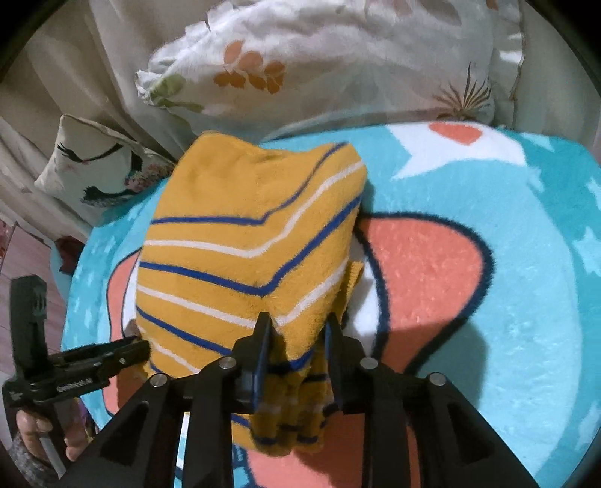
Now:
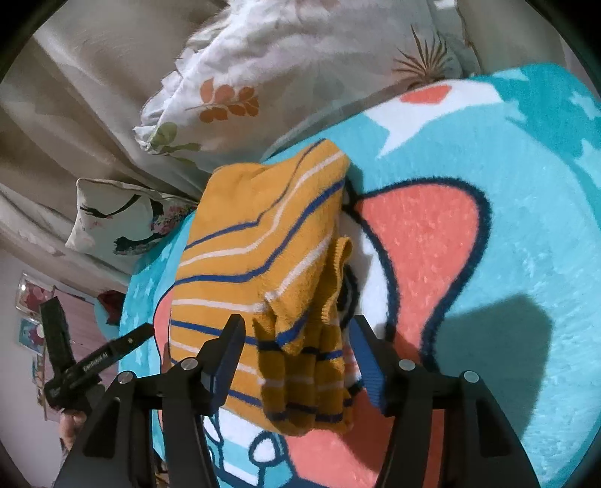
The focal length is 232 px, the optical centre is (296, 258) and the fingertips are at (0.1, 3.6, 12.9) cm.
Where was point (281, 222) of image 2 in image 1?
[296, 231]
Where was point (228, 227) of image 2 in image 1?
[220, 216]
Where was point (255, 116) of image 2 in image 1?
[274, 94]
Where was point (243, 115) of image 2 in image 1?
[261, 89]
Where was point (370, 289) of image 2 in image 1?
[361, 316]
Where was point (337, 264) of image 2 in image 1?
[349, 292]
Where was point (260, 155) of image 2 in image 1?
[263, 135]
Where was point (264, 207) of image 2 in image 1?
[271, 205]
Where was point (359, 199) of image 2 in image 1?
[365, 217]
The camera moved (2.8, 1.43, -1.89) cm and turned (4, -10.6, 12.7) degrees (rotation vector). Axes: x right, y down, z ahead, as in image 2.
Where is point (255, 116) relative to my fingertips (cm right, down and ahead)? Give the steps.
Match in image 1: (274, 94)
Lens distortion: too large to triangulate
Depth ≈ 24.1 cm
Right of the camera ≈ -5.0 cm
Down from the camera ≈ -17.2 cm
Offset = (right, down, depth) − fingertips = (-5.0, -17.2, 24.1) − (0.1, 3.6, 12.9) = (-5.1, -20.8, 11.2) cm
Would closing now pinch that exact spot? no
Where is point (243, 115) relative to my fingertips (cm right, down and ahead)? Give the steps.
Match in image 1: (261, 89)
Lens distortion: too large to triangulate
Depth ≈ 23.8 cm
Right of the camera ≈ -6.5 cm
Down from the camera ≈ -17.4 cm
Offset = (right, down, depth) − fingertips = (-6.5, -17.4, 23.8) − (0.1, 3.6, 12.9) = (-6.6, -21.0, 10.9) cm
Would closing now pinch that exact spot? no
